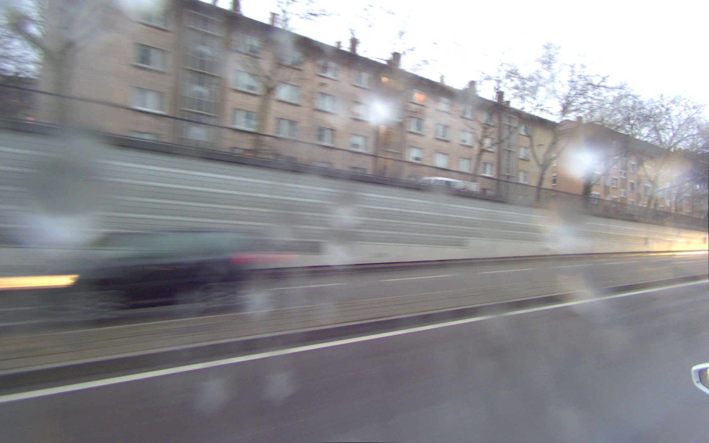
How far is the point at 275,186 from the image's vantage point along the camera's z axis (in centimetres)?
1375

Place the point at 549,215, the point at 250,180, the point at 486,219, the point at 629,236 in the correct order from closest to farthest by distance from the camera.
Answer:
1. the point at 250,180
2. the point at 486,219
3. the point at 549,215
4. the point at 629,236

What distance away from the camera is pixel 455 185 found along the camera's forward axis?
1834 cm

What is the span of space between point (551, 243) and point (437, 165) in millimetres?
15815

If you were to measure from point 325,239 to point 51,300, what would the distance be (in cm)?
877

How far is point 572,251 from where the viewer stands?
78.8 feet

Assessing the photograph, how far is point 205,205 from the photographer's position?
12.5 metres

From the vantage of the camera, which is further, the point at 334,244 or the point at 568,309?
the point at 334,244

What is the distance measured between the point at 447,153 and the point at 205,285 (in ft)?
112

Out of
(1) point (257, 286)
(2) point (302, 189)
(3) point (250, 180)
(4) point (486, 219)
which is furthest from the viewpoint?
(4) point (486, 219)

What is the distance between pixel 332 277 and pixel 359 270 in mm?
1263

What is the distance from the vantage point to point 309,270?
7375 mm

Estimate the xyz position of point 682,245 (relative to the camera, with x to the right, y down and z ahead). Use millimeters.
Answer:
(29399, 1837, 32853)

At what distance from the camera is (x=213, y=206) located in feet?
41.4

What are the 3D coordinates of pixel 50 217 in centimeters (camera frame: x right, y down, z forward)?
(-878, -18, 1041)

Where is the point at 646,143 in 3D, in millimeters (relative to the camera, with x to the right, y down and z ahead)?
(28605, -7720, 35915)

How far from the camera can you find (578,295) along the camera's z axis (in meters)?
7.51

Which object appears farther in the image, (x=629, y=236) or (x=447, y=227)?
(x=629, y=236)

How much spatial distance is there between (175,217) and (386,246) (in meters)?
8.49

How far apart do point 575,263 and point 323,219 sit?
61.0 feet

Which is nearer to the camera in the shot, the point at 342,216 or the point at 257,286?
the point at 257,286

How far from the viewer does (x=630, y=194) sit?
55.9 metres

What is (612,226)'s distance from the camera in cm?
2657
